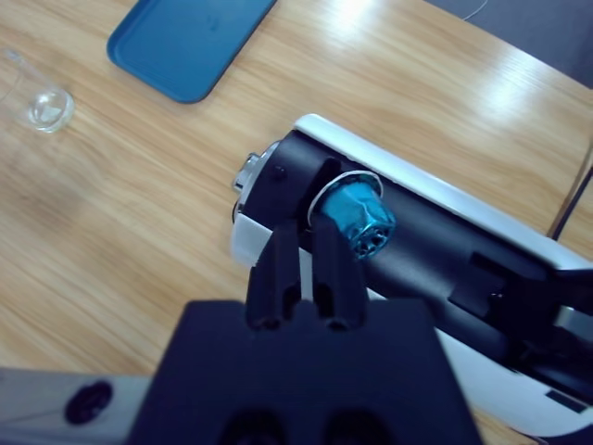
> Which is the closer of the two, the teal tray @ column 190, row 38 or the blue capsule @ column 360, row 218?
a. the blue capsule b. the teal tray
a
